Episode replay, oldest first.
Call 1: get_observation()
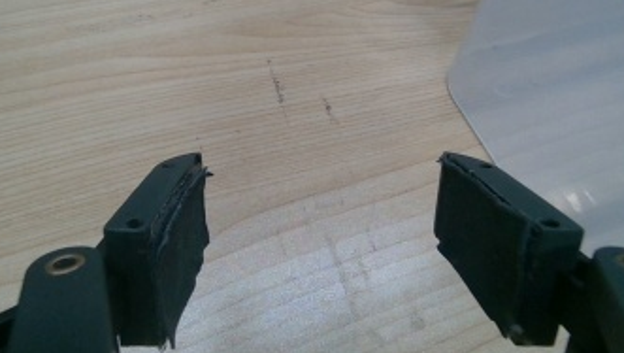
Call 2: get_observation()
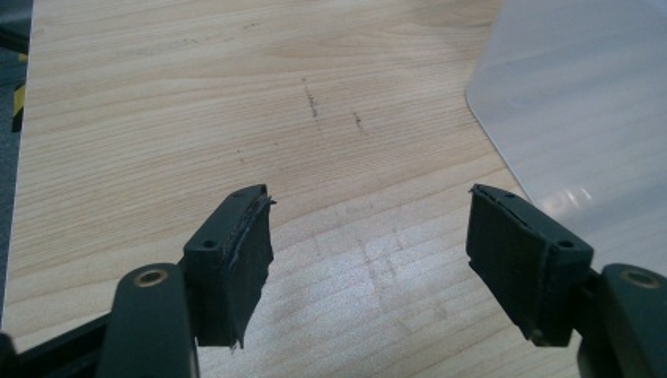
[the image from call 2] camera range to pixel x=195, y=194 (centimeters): 17.4
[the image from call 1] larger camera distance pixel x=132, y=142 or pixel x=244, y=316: pixel x=132, y=142
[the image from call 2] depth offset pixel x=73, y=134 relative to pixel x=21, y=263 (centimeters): 3.5
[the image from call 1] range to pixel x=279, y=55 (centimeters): 22.9
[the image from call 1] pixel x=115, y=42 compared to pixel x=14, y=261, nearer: pixel x=14, y=261
